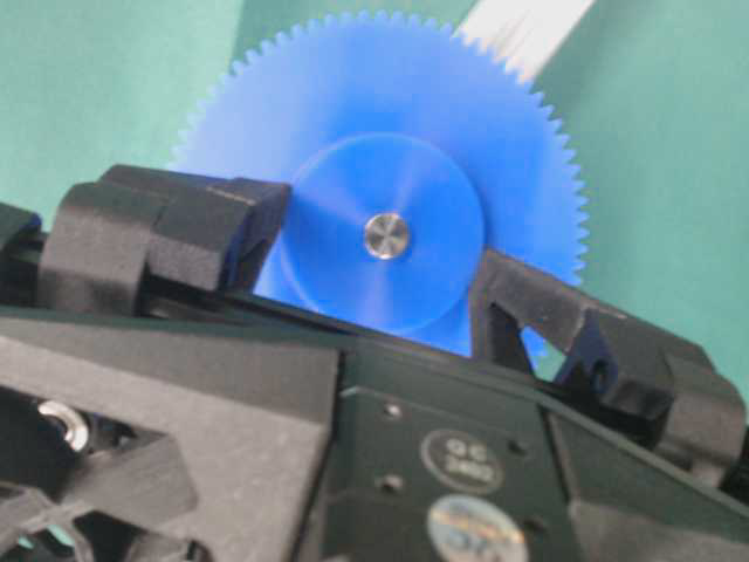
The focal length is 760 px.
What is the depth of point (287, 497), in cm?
9.2
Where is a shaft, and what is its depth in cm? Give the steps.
Position in the image: (386, 235)
Endpoints: (386, 213), (386, 259)
Apparent size = 259 - 213 = 46 px
Real size ≈ 1.1 cm
Distance from the camera = focal length · real size / apparent size = 760 · 1.1 / 46 = 18.2 cm
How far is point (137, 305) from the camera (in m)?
0.123
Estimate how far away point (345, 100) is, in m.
0.179
